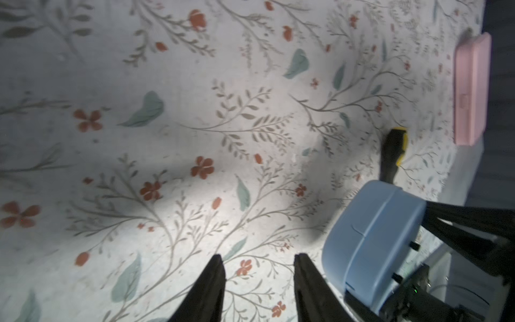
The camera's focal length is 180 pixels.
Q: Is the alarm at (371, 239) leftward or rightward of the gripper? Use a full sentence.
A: With the gripper as reference, the alarm at (371, 239) sits to the right.
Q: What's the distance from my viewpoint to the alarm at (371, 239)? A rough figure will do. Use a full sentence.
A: The range from the camera to the alarm at (371, 239) is 125 millimeters.
